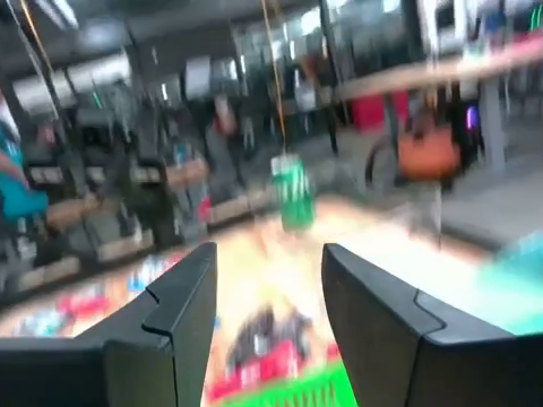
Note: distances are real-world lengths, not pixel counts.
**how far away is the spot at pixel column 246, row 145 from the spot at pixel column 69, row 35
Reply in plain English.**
It comes to 2.17 metres.

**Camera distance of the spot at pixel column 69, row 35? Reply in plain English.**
Depth: 3.21 metres.

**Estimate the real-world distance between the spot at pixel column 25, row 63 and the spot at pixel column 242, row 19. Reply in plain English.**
Looks like 2.48 metres.

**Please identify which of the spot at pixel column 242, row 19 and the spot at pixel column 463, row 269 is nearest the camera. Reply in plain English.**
Should be the spot at pixel column 463, row 269.

